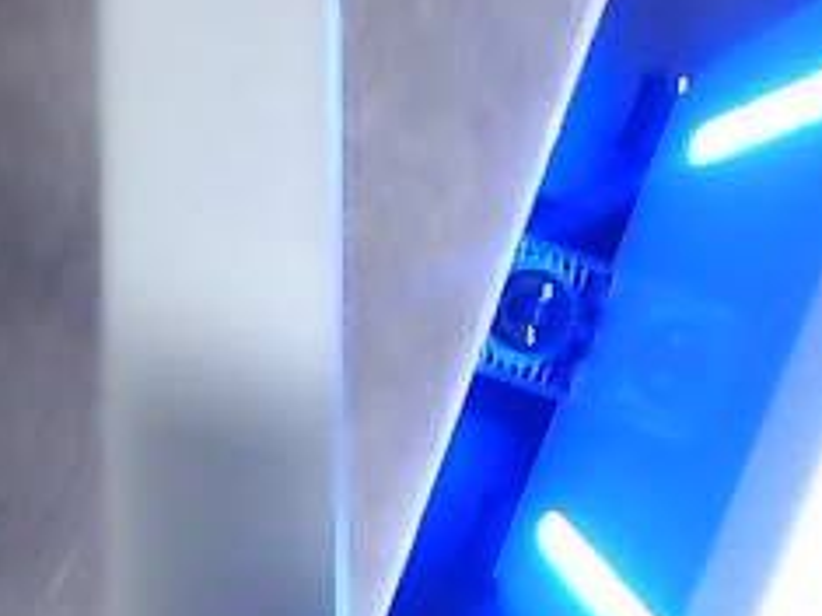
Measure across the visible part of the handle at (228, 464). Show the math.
Real size ~ 1.7 cm
Endpoints: (106, 466), (344, 464)
Apparent size = sqrt((344 - 106)**2 + (466 - 464)**2) = 238 px
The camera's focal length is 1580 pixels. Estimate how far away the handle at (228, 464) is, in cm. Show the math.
Distance from the camera = focal length * real size / apparent size = 1580 * 1.7 / 238 = 11.3 cm
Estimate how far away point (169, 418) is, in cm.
11.4
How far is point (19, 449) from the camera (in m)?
0.211
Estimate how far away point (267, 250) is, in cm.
11.3
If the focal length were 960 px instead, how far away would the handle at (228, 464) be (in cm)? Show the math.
Distance from the camera = focal length * real size / apparent size = 960 * 1.7 / 238 = 6.9 cm
